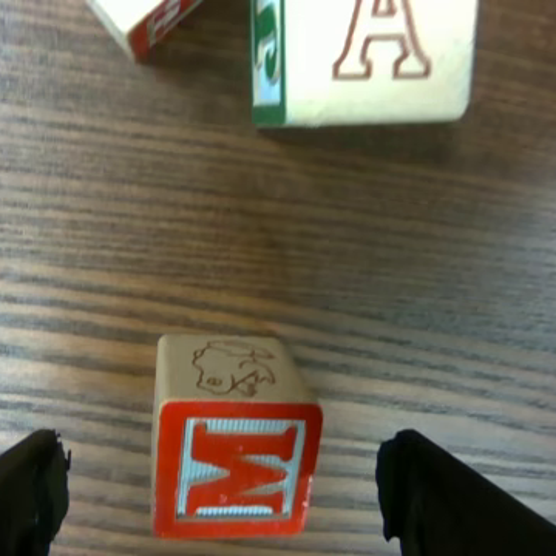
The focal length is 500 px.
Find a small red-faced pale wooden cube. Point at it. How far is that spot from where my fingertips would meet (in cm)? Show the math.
Where the fingertips would meet: pixel (225, 457), depth ≈ 9.5 cm
Small red-faced pale wooden cube: pixel (238, 416), depth ≈ 8.8 cm
Ahead = object depth - fingertip depth = 8.8 - 9.5 = -0.7 cm
Right of the fingertips ≈ 0.2 cm
Down from the fingertips ≈ -1.0 cm
Total distance = √(ahead² + right² + down²) = √((-0.7)² + 0.2² + (-1.0)²) = 1.2 cm
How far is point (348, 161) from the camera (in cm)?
10.9
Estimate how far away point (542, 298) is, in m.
0.13
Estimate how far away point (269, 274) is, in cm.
11.4
